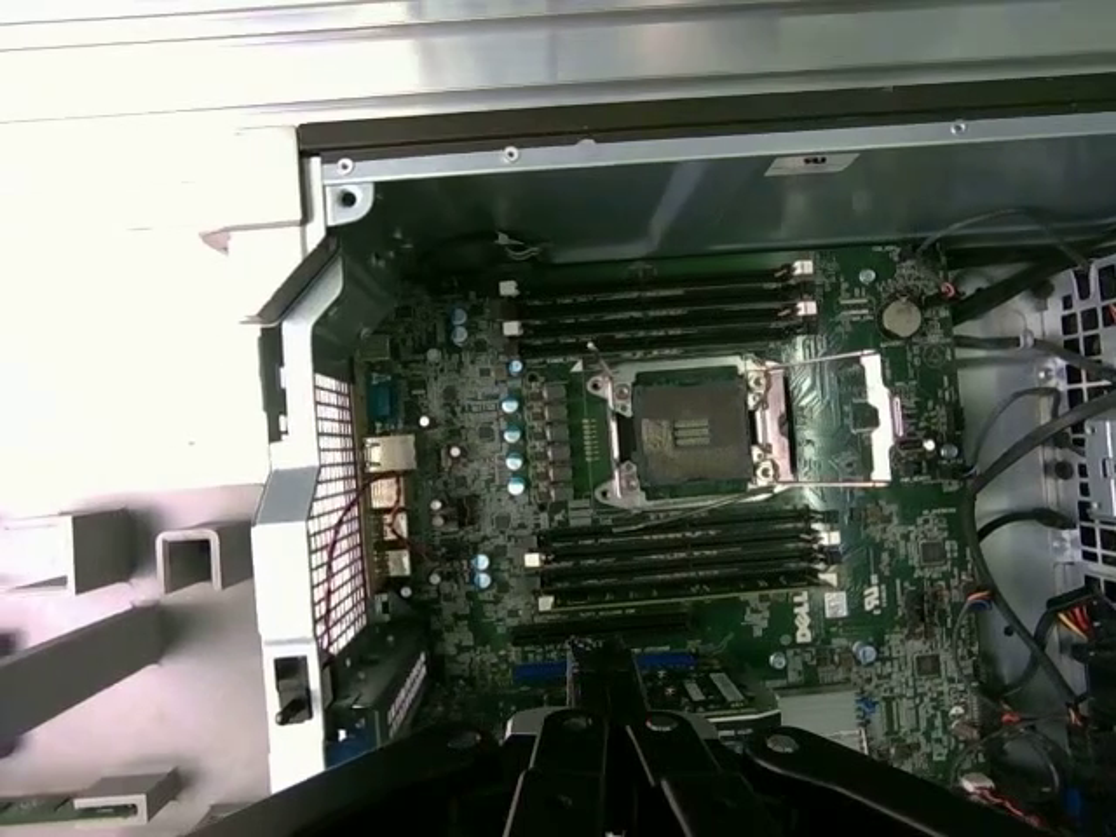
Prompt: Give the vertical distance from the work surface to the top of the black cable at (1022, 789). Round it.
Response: 0.02 metres

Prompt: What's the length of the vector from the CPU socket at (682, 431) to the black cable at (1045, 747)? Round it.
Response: 0.25 metres

